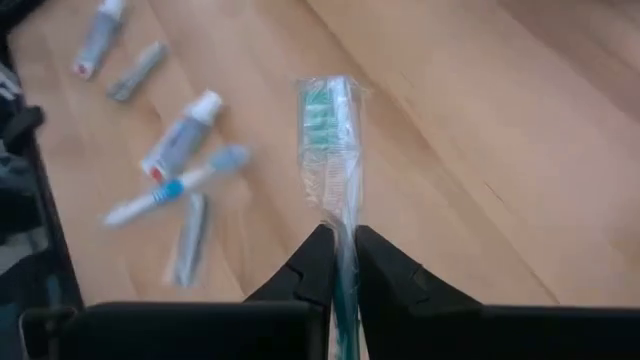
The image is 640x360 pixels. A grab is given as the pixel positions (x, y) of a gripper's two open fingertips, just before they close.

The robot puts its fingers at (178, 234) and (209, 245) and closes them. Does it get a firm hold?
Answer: Yes

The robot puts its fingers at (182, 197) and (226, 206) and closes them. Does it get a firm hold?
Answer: Yes

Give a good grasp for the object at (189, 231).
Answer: [[177, 235], [211, 244]]

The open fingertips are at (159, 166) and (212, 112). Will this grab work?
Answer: No

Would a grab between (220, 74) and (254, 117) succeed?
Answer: No

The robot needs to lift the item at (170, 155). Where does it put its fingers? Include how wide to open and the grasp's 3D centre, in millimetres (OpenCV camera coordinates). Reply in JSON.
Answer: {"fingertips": [[166, 121], [213, 150]], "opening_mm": 67, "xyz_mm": [-119, -43, 303]}

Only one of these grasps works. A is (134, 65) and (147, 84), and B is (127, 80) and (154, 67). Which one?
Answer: A

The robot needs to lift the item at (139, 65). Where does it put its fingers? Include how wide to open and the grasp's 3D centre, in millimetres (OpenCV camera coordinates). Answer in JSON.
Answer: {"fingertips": [[133, 56], [163, 76]], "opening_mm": 55, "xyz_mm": [-180, -123, 344]}

